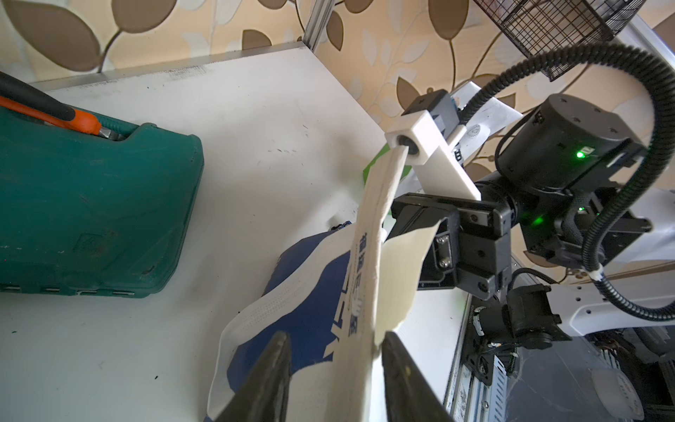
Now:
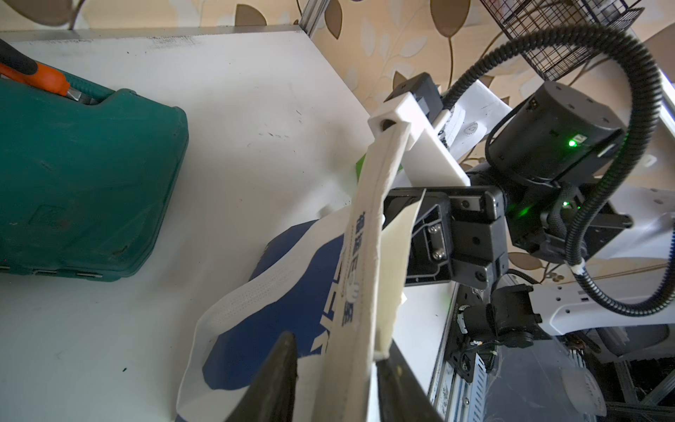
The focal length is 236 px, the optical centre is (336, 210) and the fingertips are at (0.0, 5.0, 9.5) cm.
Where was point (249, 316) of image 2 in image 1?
[267, 326]
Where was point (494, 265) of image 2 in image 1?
[496, 278]
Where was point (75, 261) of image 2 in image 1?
[111, 281]
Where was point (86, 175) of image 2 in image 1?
[117, 204]
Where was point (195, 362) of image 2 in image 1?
[221, 370]
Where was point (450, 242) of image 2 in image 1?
[457, 252]
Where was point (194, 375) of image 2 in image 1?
[221, 382]
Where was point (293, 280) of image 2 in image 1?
[305, 292]
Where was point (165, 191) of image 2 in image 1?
[185, 213]
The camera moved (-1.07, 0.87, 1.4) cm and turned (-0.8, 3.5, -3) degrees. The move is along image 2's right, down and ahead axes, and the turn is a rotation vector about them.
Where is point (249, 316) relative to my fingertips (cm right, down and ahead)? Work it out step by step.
Match in image 1: (267, 326)
Lens distortion: small
Without the rotation = (267, 326) rotated by (0.8, -3.5, 3) degrees = (246, 320)
Disparity in y = 320 - 316 = 4 px, too small to triangulate
Estimated depth ≈ 19.5 cm
Right of the camera ≈ -7.2 cm
Down from the camera ≈ 8.2 cm
Offset = (right, down, depth) - fingertips = (-7.2, 8.2, 19.5) - (0.0, 5.0, 9.5) = (-7.2, 3.2, 10.0) cm
Would closing now pinch that exact spot? no
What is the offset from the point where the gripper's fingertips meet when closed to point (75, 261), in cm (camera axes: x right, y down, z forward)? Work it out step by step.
Match in image 1: (111, 281)
Lens distortion: small
Without the rotation = (111, 281) rotated by (0.8, -3.5, 3) degrees = (79, 269)
Disparity in y = 269 - 261 = 8 px, too small to triangulate
Estimated depth ≈ 19.0 cm
Right of the camera ≈ -21.2 cm
Down from the camera ≈ 3.8 cm
Offset = (right, down, depth) - fingertips = (-21.2, 3.8, 19.0) - (0.0, 5.0, 9.5) = (-21.2, -1.2, 9.5) cm
Would closing now pinch that exact spot? no
